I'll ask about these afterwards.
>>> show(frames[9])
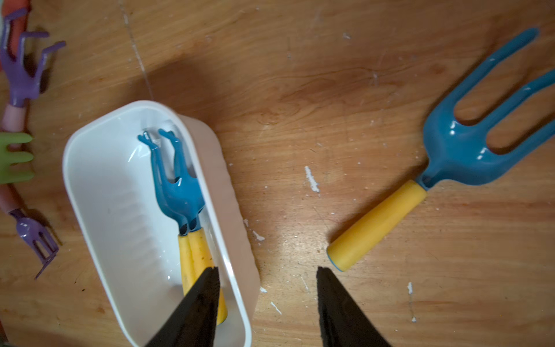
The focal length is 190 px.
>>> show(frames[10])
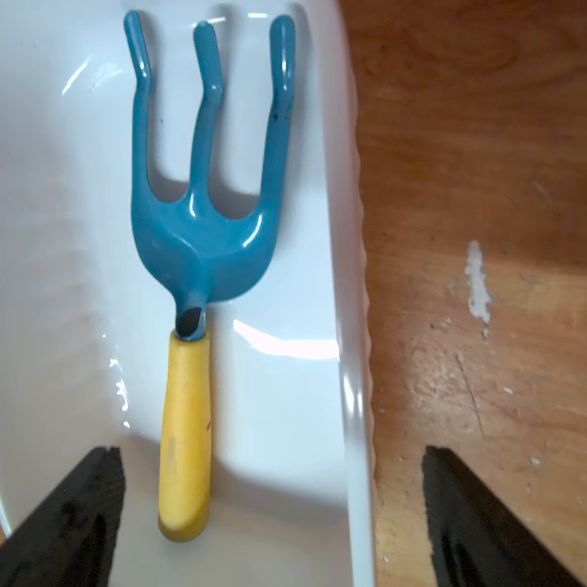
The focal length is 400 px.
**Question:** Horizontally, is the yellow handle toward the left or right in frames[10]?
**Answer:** Left

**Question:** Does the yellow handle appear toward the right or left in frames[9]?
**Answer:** Right

